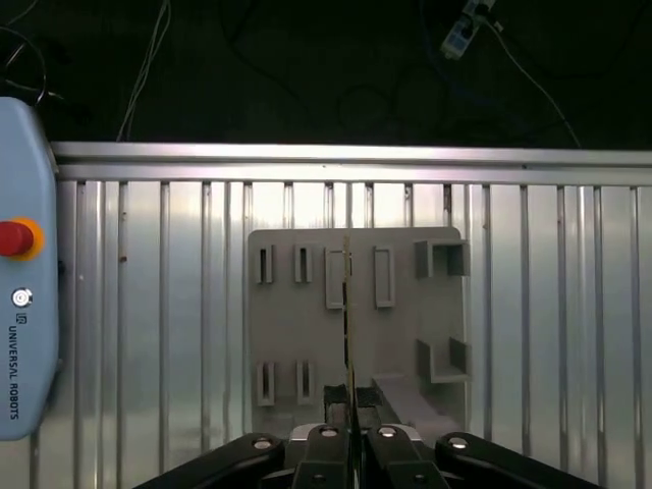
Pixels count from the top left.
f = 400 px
What depth would a depth sensor at the camera report for the grey fixture plate at (x=295, y=336)?
(a) 9.3 inches
(b) 15.2 inches
(b) 15.2 inches
The red button at (x=14, y=238) and the grey fixture plate at (x=295, y=336): distance?
(a) 9.8 inches
(b) 21.4 inches
(a) 9.8 inches
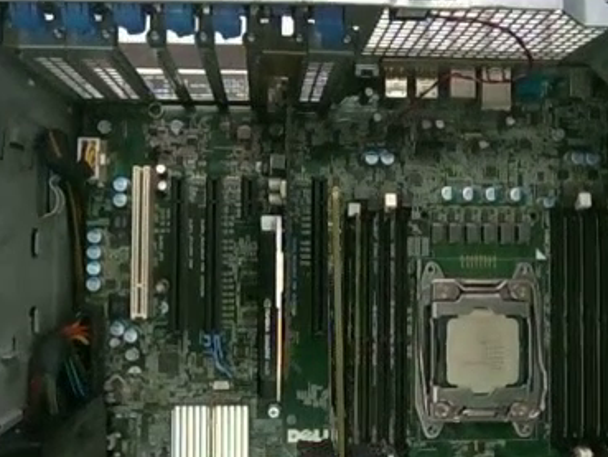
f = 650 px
What depth would a depth sensor at the camera report for the surface at (x=33, y=307)?
(a) 4.7 inches
(b) 20.6 inches
(c) 12.5 inches
(d) 7.7 inches
(c) 12.5 inches
The surface at (x=185, y=215) and the surface at (x=364, y=155): distance?
(a) 8.1 inches
(b) 4.3 inches
(c) 2.3 inches
(b) 4.3 inches
